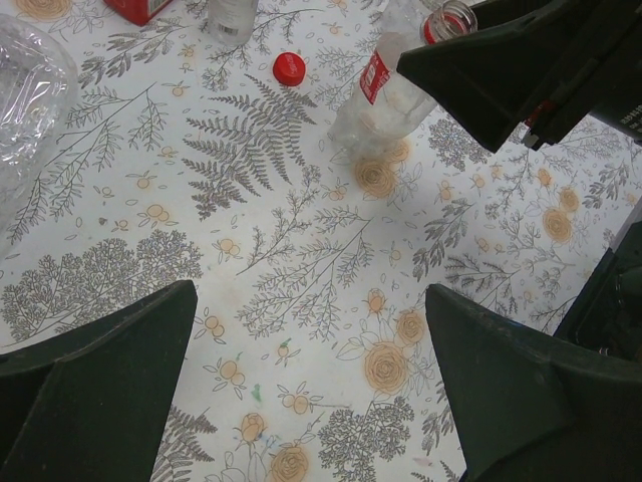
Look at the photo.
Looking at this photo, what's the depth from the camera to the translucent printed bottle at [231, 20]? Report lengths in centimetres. I'd say 32.8 centimetres.
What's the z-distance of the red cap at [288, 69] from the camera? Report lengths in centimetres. It's 35.6 centimetres away.
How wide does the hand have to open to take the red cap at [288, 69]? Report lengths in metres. Approximately 0.030 metres.
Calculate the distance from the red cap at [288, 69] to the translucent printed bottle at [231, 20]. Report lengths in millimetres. They're about 62 millimetres apart.
